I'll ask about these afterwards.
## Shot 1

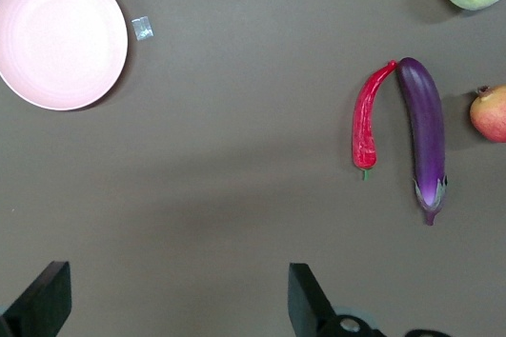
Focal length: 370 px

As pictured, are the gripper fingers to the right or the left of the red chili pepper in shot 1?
left
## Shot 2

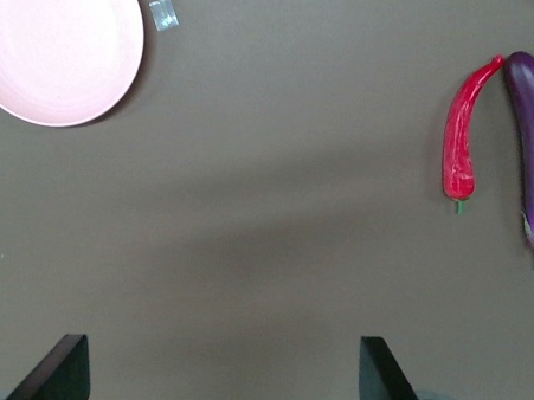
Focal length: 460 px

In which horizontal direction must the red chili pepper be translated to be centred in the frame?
left
